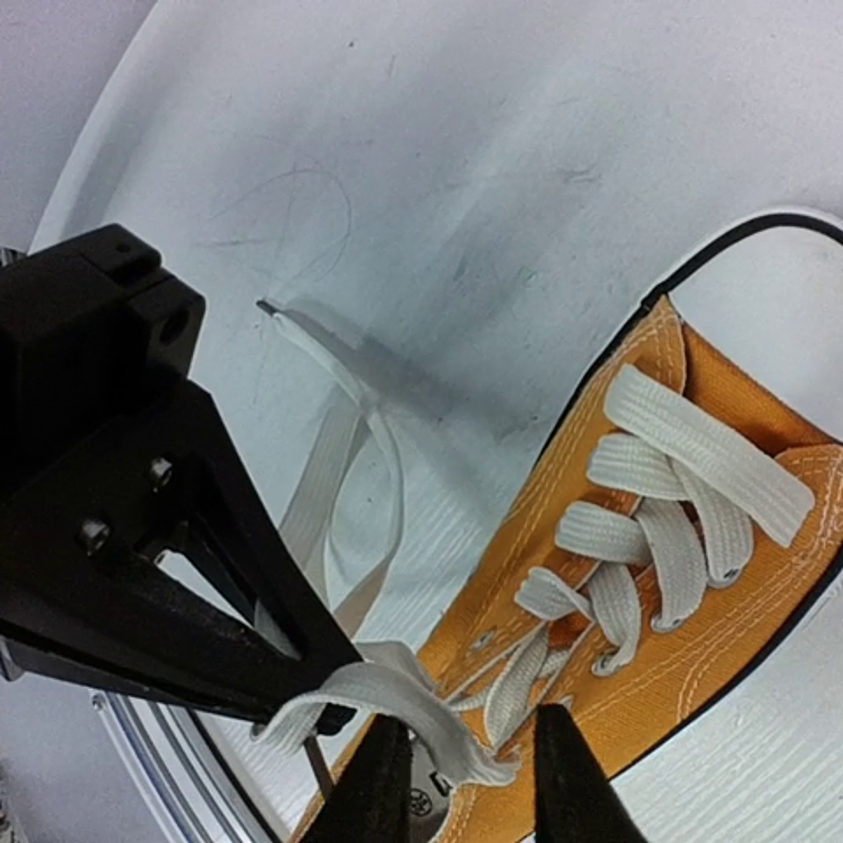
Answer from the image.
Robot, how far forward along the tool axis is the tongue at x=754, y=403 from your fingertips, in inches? About 1.9 in.
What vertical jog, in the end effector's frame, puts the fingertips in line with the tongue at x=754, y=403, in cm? It's 3.7 cm up.
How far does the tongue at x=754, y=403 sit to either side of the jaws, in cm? That's 5.8 cm right.
